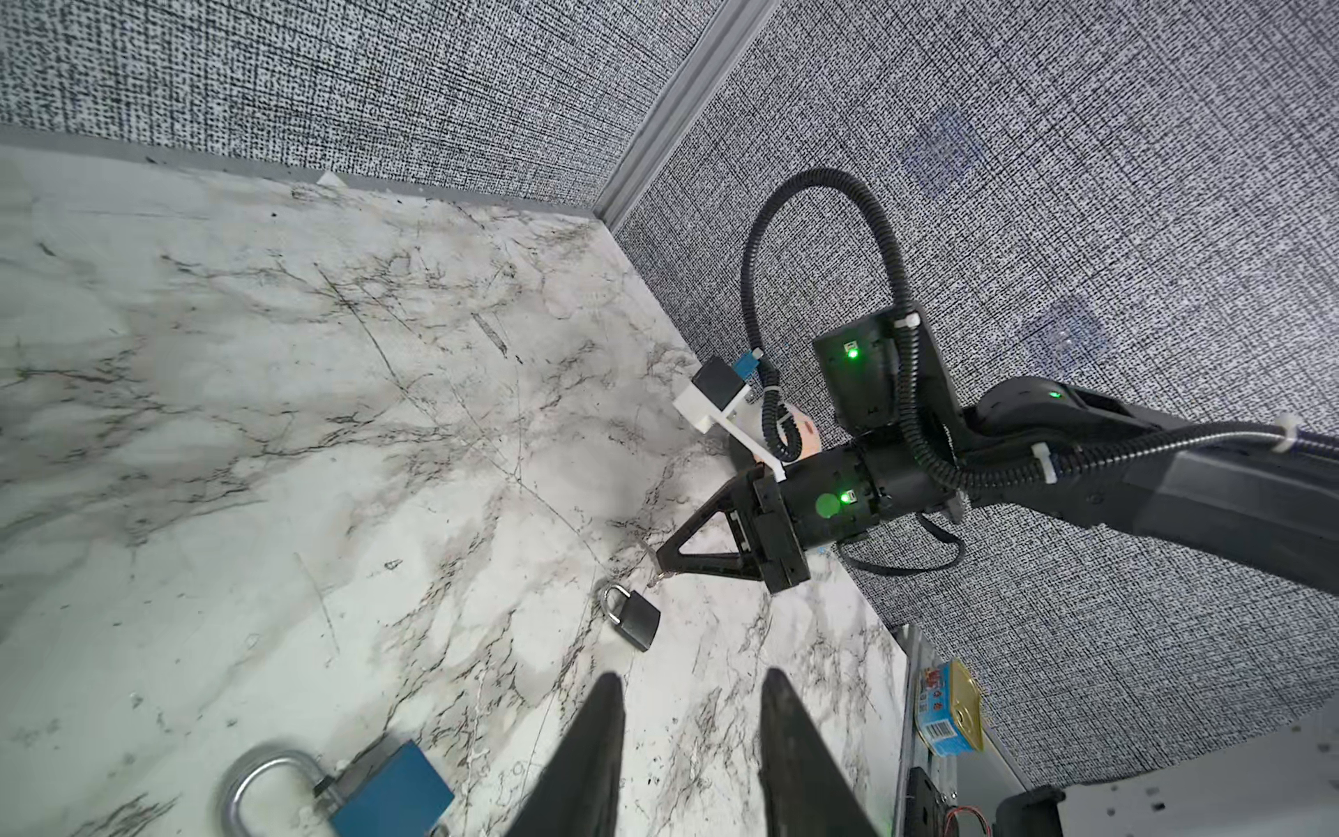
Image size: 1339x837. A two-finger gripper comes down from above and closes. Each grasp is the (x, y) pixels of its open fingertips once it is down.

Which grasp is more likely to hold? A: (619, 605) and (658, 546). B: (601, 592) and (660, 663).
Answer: B

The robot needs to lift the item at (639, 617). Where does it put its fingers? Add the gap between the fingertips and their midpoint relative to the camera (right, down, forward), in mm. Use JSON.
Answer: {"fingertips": [[608, 598], [658, 644]], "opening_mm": 52, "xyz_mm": [-42, 136, 353]}

